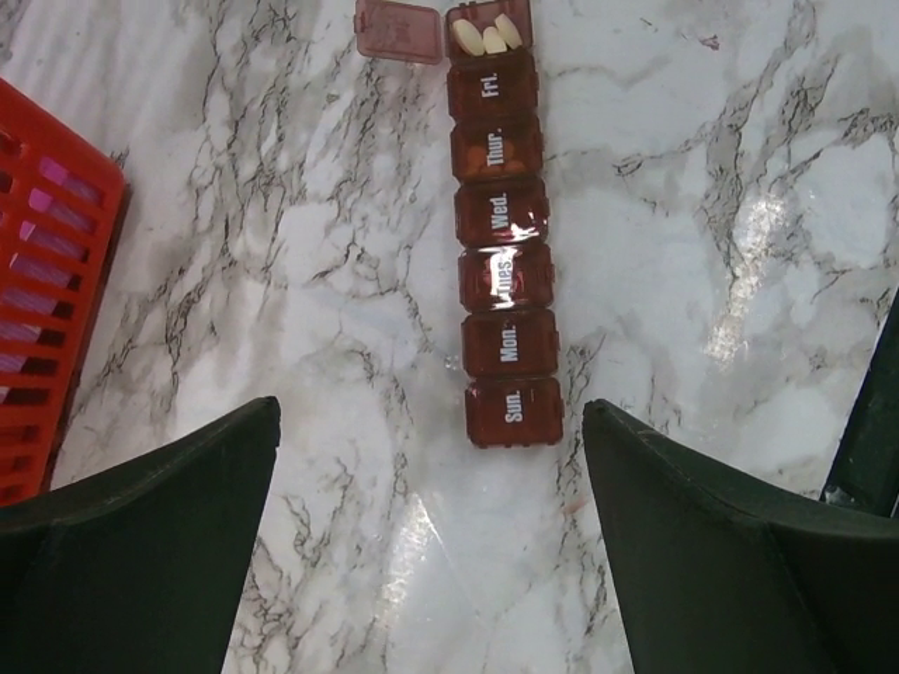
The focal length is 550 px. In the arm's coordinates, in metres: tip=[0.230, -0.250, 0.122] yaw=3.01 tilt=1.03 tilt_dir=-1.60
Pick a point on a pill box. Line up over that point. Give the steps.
Pill box: at (510, 413)
Going straight down, the gripper lands at: (473, 417)
Error right in the picture ≈ 0.015 m
Error up in the picture ≈ 0.001 m
Picture right, in the arm's axes = (cos(yaw), sin(yaw)) = (cos(3.01), sin(3.01)) = (-0.991, 0.131)
Picture up, in the arm's axes = (-sin(yaw), cos(yaw)) = (-0.131, -0.991)
Move = error right × picture right + error up × picture up = 0.015 × (-0.991, 0.131) + 0.001 × (-0.131, -0.991) = (-0.015, 0.001) m
Goal = tip + move = (0.230, -0.250) + (-0.015, 0.001) = (0.215, -0.249) m
Length of the move = √((-0.015)² + 0.001²) = 0.015 m
Lined up before moving (within 0.02 m)? 0.015 < 0.02, so yes
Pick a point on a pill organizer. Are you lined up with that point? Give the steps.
Pill organizer: at (507, 274)
Going straight down, the gripper lands at: (473, 417)
Error right in the picture ≈ 0.015 m
Error up in the picture ≈ 0.059 m
Picture right, in the arm's axes = (cos(yaw), sin(yaw)) = (cos(3.01), sin(3.01)) = (-0.991, 0.131)
Picture up, in the arm's axes = (-sin(yaw), cos(yaw)) = (-0.131, -0.991)
Move = error right × picture right + error up × picture up = 0.015 × (-0.991, 0.131) + 0.059 × (-0.131, -0.991) = (-0.023, -0.057) m
Goal = tip + move = (0.230, -0.250) + (-0.023, -0.057) = (0.207, -0.307) m
Length of the move = √((-0.023)² + (-0.057)²) = 0.061 m
Lined up (within 0.02 m)? 0.061 ≥ 0.02, so no
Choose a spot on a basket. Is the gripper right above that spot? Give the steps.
Basket: at (63, 193)
Going straight down, the gripper lands at: (473, 417)
Error right in the picture ≈ -0.181 m
Error up in the picture ≈ 0.100 m
Picture right, in the arm's axes = (cos(yaw), sin(yaw)) = (cos(3.01), sin(3.01)) = (-0.991, 0.131)
Picture up, in the arm's axes = (-sin(yaw), cos(yaw)) = (-0.131, -0.991)
Move = error right × picture right + error up × picture up = -0.181 × (-0.991, 0.131) + 0.100 × (-0.131, -0.991) = (0.166, -0.123) m
Goal = tip + move = (0.230, -0.250) + (0.166, -0.123) = (0.396, -0.373) m
Length of the move = √(0.166² + (-0.123)²) = 0.207 m
Lined up (within 0.02 m)? 0.207 ≥ 0.02, so no
